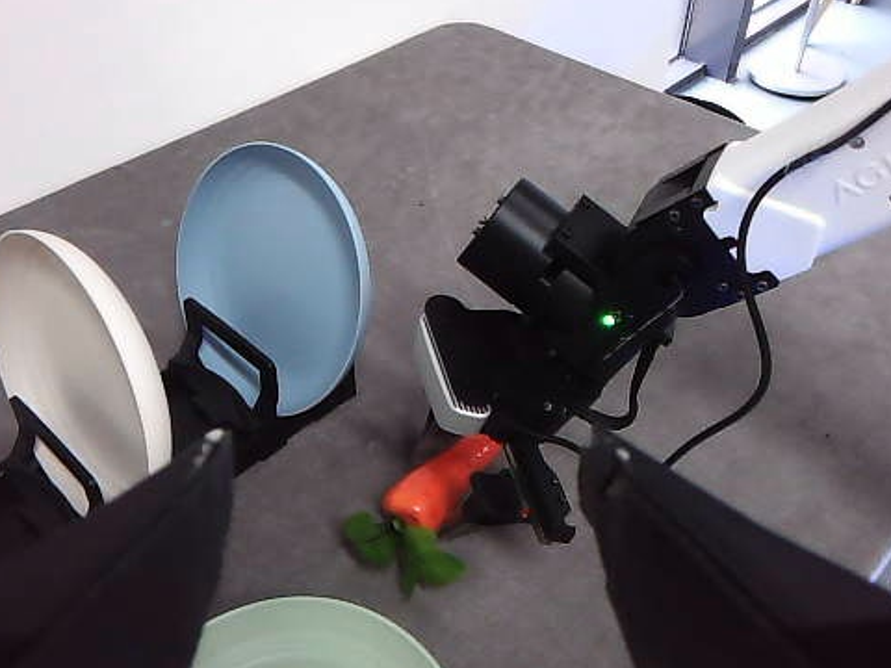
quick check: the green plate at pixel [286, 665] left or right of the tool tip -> left
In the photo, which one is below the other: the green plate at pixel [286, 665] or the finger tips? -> the green plate at pixel [286, 665]
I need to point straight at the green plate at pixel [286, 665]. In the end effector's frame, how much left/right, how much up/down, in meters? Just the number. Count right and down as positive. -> [-0.072, 0.313]
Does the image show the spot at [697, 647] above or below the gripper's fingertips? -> below
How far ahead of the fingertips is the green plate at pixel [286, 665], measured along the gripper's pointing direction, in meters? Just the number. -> 0.276
